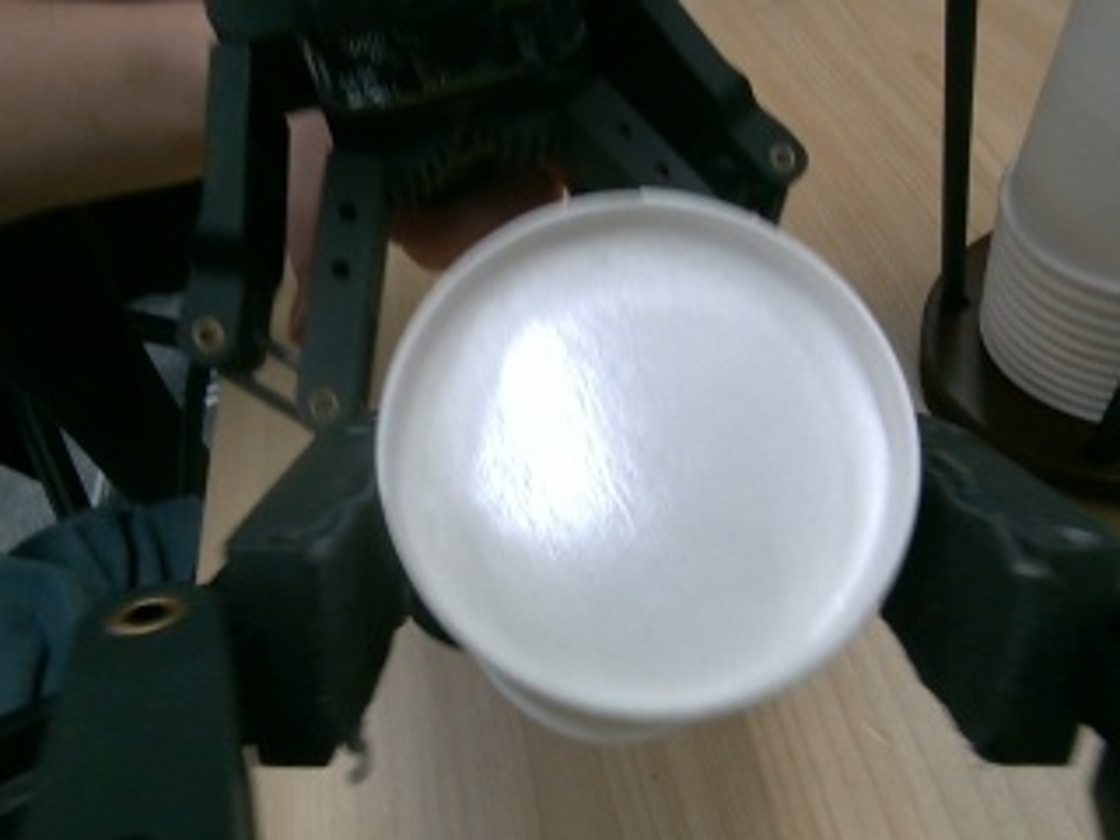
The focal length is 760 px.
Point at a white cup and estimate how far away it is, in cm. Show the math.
Position in the image: (649, 446)
Endpoints: (409, 575), (885, 337)
Size in pixels = √((885 − 409)² + (575 − 337)²) = 532 px
Physical size ≈ 5.6 cm
Distance = focal length × physical size / size in pixels = 760 × 5.6 / 532 = 8.0 cm
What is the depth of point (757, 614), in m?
0.076
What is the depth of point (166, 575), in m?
0.316
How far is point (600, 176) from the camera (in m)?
0.145
